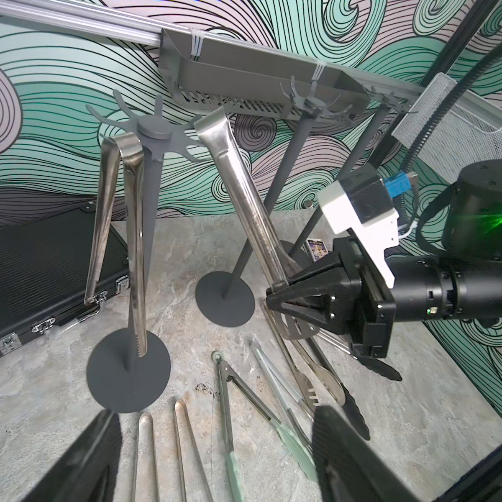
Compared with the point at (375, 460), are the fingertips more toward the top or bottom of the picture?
Top.
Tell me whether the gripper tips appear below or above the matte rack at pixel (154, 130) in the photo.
Below.
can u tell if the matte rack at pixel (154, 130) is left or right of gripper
left
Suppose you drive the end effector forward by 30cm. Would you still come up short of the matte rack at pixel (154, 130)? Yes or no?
No.
